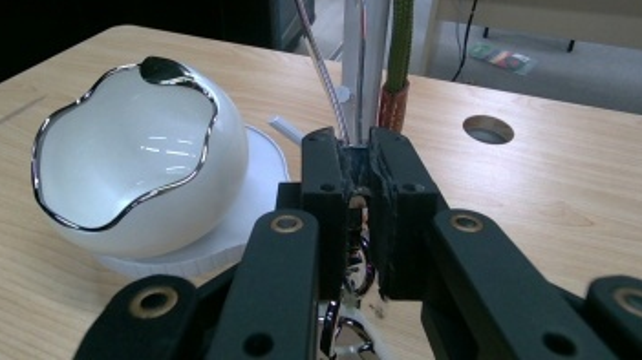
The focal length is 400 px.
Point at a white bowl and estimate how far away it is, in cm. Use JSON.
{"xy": [141, 148], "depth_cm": 30.1}
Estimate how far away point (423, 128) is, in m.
0.405
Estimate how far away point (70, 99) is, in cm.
44.7
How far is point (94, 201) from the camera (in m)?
0.278
